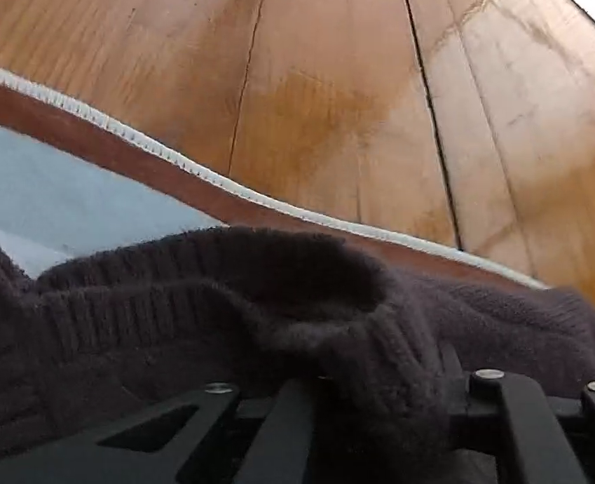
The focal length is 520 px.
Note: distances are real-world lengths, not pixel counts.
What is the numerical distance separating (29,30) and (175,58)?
70mm

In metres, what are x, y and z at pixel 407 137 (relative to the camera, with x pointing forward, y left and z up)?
(0.291, -0.062, 0.060)

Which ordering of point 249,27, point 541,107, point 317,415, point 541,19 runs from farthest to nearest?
point 541,19 → point 541,107 → point 249,27 → point 317,415

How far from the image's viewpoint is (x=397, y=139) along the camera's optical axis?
285 mm

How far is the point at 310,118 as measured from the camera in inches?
9.91

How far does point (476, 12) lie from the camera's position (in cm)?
50.3

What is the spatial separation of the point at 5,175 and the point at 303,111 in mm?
149

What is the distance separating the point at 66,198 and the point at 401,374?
0.124 m

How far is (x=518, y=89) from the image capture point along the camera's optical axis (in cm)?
44.7

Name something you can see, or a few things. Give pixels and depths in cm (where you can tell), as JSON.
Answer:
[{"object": "glossy amber wooden plank floor", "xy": [297, 6], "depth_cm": 30.3}, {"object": "dark charcoal ribbed-knit sweater", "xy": [178, 315]}]

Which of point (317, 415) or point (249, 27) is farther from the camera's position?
point (249, 27)

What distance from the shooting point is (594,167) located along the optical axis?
459mm

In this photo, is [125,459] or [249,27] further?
[249,27]

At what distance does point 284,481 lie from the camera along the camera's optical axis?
6.9 centimetres

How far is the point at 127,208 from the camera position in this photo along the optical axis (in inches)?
6.79

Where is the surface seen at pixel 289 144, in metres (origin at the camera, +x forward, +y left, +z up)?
(0.235, 0.004, 0.044)

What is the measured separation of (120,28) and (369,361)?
0.634ft

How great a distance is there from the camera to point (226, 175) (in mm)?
206
